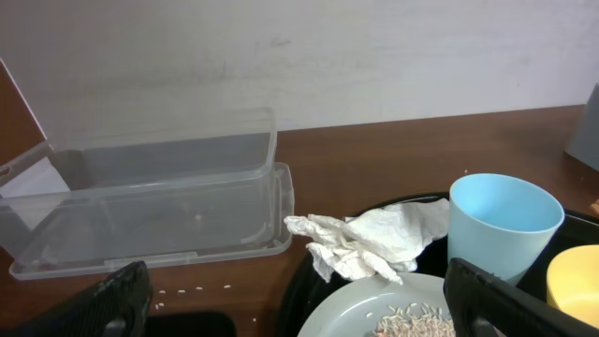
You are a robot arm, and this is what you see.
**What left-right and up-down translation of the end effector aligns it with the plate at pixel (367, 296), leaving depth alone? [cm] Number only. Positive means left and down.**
[-6, +14]

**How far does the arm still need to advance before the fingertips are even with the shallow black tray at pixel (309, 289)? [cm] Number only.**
13

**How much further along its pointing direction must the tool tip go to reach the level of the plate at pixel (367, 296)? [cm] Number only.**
12

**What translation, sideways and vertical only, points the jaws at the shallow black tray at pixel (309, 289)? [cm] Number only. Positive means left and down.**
[-1, +15]

